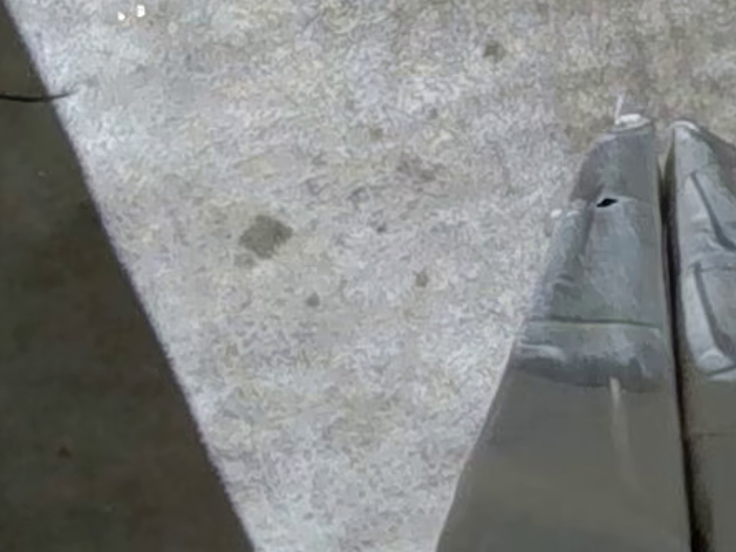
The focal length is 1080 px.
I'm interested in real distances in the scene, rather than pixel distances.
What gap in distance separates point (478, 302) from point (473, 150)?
73 millimetres

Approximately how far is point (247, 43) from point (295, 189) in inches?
2.69

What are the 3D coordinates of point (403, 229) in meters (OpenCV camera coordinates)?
(0.018, -0.021, 0.496)

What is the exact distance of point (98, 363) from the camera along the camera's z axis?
557 millimetres

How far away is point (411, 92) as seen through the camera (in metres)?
0.47

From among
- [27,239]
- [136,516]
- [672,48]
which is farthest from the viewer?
[136,516]

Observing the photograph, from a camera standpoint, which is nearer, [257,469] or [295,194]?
[295,194]

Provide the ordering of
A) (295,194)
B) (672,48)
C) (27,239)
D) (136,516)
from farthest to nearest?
(136,516) → (27,239) → (295,194) → (672,48)

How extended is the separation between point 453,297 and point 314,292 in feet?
0.22

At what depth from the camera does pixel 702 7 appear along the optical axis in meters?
0.43

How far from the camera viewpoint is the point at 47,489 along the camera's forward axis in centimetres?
59.2

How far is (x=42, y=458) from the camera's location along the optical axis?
585mm

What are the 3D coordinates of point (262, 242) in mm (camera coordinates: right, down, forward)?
(-47, -16, 514)

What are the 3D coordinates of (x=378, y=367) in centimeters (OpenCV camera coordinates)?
(0.7, 4.3, 52.4)

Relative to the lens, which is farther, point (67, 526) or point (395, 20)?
point (67, 526)

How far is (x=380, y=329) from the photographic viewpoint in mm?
516

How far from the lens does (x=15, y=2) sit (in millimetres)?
499

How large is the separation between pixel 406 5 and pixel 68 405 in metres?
0.27

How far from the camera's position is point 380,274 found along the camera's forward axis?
0.51m

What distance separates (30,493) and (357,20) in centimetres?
30.4

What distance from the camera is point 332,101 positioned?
0.48 m

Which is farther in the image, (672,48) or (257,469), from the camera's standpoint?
(257,469)

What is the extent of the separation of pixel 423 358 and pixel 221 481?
0.13 m
